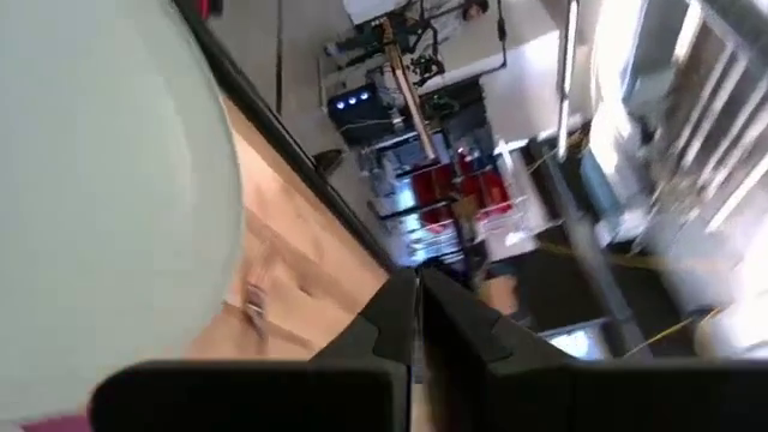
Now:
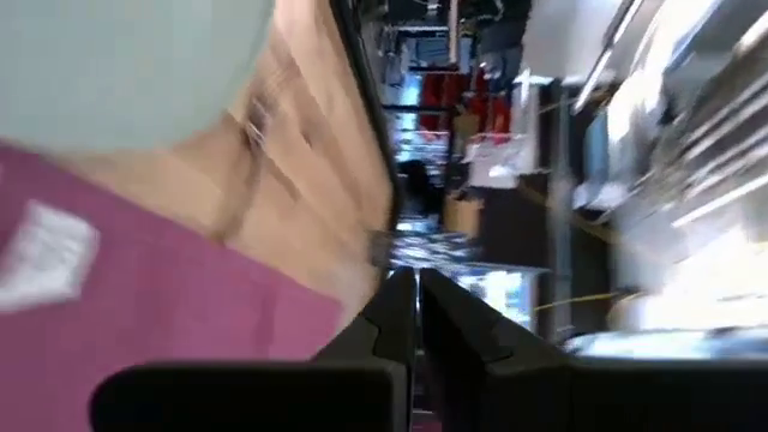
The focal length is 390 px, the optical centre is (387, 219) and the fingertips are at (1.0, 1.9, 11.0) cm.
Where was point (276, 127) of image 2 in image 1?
[273, 295]
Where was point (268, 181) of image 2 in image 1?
[277, 345]
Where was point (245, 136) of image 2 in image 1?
[246, 315]
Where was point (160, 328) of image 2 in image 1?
out of view
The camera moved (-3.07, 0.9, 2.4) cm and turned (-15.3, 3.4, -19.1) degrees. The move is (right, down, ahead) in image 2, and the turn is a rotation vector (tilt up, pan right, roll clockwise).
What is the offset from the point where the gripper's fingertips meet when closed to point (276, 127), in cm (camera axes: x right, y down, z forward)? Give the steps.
Same point in image 1: (273, 295)
Lens distortion: small
Corrected for the turn = (273, 295) rotated by (15.3, -3.4, 19.1) degrees = (246, 146)
Parallax in x = 246 − 276 = -30 px
Pixels from centre = 246 − 387 = -141 px
Depth = (focal length × move right − pixels from centre × move ahead) ÷ parallax = (390 × (-3.07) − (-141) × 2.4) ÷ (-30) = (-1197.3 − (-338.4)) ÷ (-30) = -858.9 ÷ (-30) = 28.6 cm
Right of the camera = (x − centre x) × depth ÷ focal length = (276 − 387) × 28.6 ÷ 390 = -8.1 cm
Down from the camera = (y − centre y) × depth ÷ focal length = (127 − 219) × 28.6 ÷ 390 = -6.7 cm
From the fingertips = (right, down, depth) − fingertips = (-8.1, -6.7, 28.6) − (1.0, 1.9, 11.0) = (-9.1, -8.6, 17.6) cm
Between the fingers? no
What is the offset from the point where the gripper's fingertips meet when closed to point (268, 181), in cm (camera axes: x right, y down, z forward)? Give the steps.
Same point in image 1: (277, 345)
Lens distortion: small
Corrected for the turn = (277, 345) rotated by (15.3, -3.4, 19.1) degrees = (238, 195)
Parallax in x = 238 − 268 = -30 px
Pixels from centre = 238 − 387 = -149 px
Depth = (focal length × move right − pixels from centre × move ahead) ÷ parallax = (390 × (-3.07) − (-149) × 2.4) ÷ (-30) = (-1197.3 − (-357.6)) ÷ (-30) = -839.7 ÷ (-30) = 28.0 cm
Right of the camera = (x − centre x) × depth ÷ focal length = (268 − 387) × 28.0 ÷ 390 = -8.5 cm
Down from the camera = (y − centre y) × depth ÷ focal length = (181 − 219) × 28.0 ÷ 390 = -2.7 cm
From the fingertips = (right, down, depth) − fingertips = (-8.5, -2.7, 28.0) − (1.0, 1.9, 11.0) = (-9.5, -4.6, 17.0) cm
Between the fingers? no
